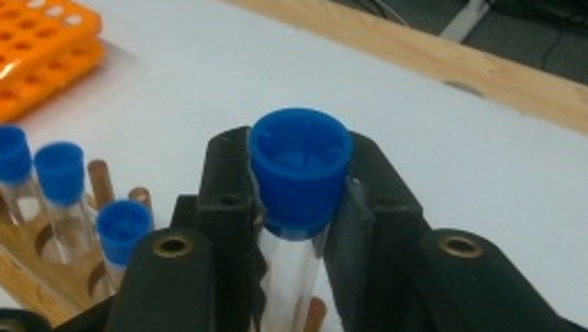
[request] Report the depth value at pixel (197, 39). Answer in mm. Tell me briefly.
[reply] The camera depth at pixel (197, 39) is 430mm.
[request] Need depth of pixel (561, 240) from the camera. Answer in mm. Tell me briefly.
[reply] Along the camera's viewing axis, pixel (561, 240) is 312mm out.
[request] Is pixel (557, 118) nearer to the point the photo was taken from than pixel (324, 251)?
[reply] No
[request] pixel (206, 236) or pixel (139, 14) nearer to camera
Use a full sentence.
[reply] Out of pixel (206, 236) and pixel (139, 14), closest to the camera is pixel (206, 236).
[request] Checking: how far is pixel (211, 19) from my camera right now (mm)? Tell me briefly.
[reply] In camera coordinates, pixel (211, 19) has a depth of 455mm.
